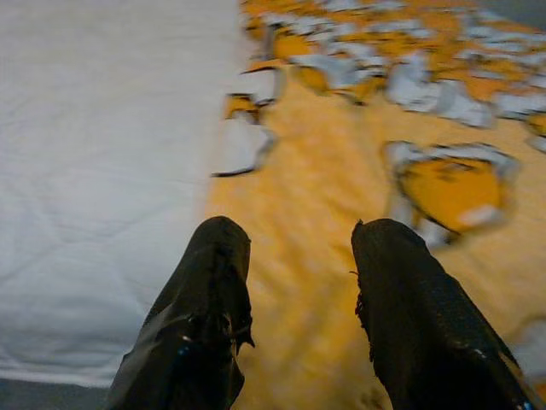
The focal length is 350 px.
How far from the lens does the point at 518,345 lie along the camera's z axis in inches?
11.81

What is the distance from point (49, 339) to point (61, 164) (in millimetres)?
181

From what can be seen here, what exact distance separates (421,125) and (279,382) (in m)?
0.360

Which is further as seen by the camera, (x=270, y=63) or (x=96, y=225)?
(x=270, y=63)

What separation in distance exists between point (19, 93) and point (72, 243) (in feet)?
1.014

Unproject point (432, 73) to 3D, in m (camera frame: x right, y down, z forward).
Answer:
(0.278, -0.228, 0.597)

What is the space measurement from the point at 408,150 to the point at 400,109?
0.107m

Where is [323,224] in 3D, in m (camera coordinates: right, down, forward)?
(0.049, 0.018, 0.328)

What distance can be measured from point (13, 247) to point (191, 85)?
0.345m

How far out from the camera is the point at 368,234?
3.73 inches

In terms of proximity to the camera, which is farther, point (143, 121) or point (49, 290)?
point (143, 121)

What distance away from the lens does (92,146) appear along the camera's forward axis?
1.326 feet

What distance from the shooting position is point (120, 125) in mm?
444

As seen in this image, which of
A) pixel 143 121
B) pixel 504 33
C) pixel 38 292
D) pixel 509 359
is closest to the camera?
pixel 509 359

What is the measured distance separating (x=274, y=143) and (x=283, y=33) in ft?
1.015

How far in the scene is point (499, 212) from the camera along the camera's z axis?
348mm

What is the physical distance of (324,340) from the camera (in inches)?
11.47

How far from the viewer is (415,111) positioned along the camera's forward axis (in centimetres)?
48.8

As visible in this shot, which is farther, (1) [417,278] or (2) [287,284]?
(2) [287,284]

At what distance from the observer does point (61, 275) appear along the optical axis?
0.298 m

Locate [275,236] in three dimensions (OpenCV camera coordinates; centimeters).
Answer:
(0.4, 2.8, 31.7)

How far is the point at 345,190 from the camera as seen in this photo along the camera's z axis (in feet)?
1.148

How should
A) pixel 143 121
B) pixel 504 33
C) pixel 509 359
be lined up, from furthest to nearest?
pixel 504 33 > pixel 143 121 > pixel 509 359
